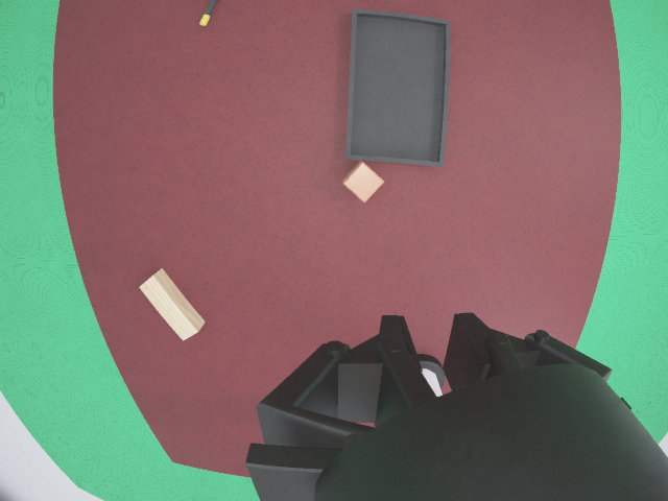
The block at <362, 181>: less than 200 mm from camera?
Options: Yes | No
No
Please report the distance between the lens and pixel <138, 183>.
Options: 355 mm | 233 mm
355 mm
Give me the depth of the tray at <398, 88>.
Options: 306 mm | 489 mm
306 mm
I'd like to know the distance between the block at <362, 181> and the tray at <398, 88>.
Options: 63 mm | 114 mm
114 mm
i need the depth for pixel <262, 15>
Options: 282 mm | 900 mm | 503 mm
282 mm
